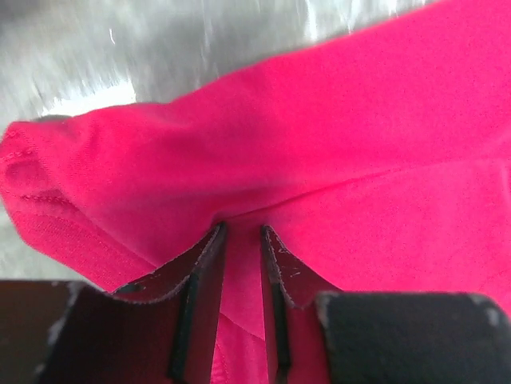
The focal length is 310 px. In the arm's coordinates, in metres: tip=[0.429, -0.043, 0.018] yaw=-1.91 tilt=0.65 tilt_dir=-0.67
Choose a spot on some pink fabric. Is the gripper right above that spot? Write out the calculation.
Pink fabric: pixel (362, 143)
Going straight down, the gripper lands at: (240, 228)
Offset right in the image ≈ 0.060 m
Offset up in the image ≈ 0.040 m
Image right, in the arm's axes = (cos(yaw), sin(yaw)) = (cos(-1.91), sin(-1.91)) = (-0.333, -0.943)
Image up, in the arm's axes = (-sin(yaw), cos(yaw)) = (0.943, -0.333)
Move = offset right × image right + offset up × image up = 0.060 × (-0.333, -0.943) + 0.040 × (0.943, -0.333) = (0.018, -0.070) m
Target = tip + move = (0.429, -0.043) + (0.018, -0.070) = (0.447, -0.113) m
Length of the move = √(0.018² + (-0.070)²) = 0.072 m
Lined up (within 0.02 m)? 0.072 ≥ 0.02, so no
